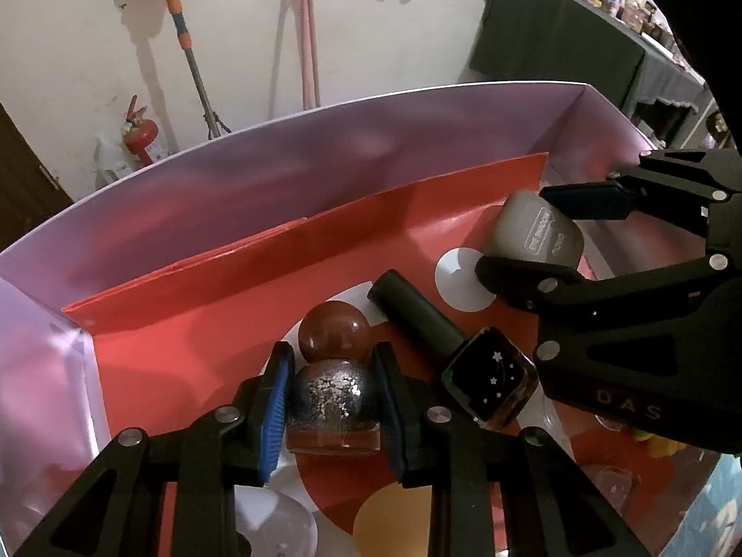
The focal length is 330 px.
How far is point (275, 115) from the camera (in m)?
1.117
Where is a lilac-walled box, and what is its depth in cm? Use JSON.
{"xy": [281, 181], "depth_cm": 11.5}
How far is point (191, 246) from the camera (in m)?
0.122
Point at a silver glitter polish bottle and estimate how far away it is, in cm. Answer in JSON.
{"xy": [331, 400], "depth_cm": 9.2}
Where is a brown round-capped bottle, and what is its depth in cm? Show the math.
Pixel: (334, 337)
Edge pixels: (296, 377), (370, 377)
Span in the image = 370 − 296 = 74 px
Actual span ≈ 2.4 cm
Distance = focal length × actual span ÷ span in the image = 330 × 2.4 ÷ 74 = 10.7 cm
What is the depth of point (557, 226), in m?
0.127
